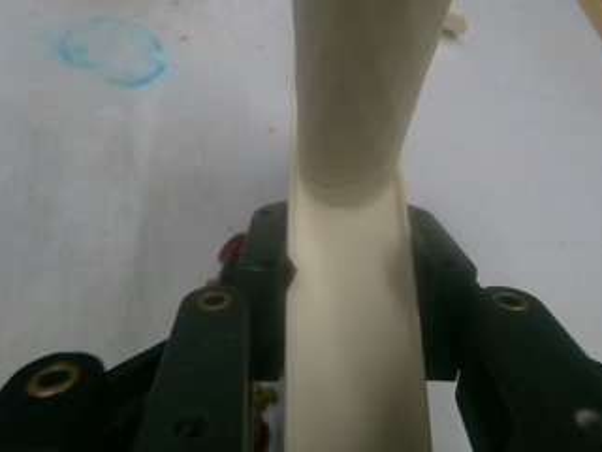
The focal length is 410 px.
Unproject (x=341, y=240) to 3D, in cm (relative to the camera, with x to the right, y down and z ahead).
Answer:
(0.9, 0.3, 9.2)

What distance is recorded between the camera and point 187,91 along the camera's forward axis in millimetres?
202

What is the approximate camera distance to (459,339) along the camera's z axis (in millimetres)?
77

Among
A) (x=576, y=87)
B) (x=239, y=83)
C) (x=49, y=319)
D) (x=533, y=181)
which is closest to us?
(x=49, y=319)

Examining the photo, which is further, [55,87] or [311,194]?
[55,87]

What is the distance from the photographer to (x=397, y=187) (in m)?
0.101

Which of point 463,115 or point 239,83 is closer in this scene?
point 239,83

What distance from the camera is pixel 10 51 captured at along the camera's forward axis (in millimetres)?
185

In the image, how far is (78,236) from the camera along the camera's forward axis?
0.504 ft

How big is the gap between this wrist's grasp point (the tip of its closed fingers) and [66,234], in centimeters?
10.5

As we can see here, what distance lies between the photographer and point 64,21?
0.663 feet

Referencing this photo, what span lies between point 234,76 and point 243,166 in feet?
0.191

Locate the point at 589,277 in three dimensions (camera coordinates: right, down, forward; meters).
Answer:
(0.155, 0.028, 0.216)

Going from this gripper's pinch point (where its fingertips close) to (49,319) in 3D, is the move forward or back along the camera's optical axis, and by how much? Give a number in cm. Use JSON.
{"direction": "forward", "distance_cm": 2.5}

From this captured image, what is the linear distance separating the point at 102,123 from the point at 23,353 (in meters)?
0.099

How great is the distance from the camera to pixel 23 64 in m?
0.184

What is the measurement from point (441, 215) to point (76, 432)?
0.619ft

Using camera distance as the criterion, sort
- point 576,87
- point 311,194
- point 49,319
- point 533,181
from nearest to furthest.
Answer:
point 311,194 → point 49,319 → point 533,181 → point 576,87

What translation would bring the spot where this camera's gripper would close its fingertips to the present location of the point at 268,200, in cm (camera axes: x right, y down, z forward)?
(-2.5, -1.8, 7.1)

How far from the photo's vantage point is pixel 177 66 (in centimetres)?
20.8

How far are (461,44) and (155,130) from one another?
9.03 inches

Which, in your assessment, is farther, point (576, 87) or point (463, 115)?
point (576, 87)

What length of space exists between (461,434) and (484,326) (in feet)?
0.376

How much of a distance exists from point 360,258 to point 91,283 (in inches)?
4.16

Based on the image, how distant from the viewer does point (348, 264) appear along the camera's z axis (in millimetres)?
89

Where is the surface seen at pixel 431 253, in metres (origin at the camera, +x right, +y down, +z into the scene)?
(0.027, 0.006, 0.084)

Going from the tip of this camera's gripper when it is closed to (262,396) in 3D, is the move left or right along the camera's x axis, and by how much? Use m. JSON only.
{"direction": "left", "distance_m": 0.022}
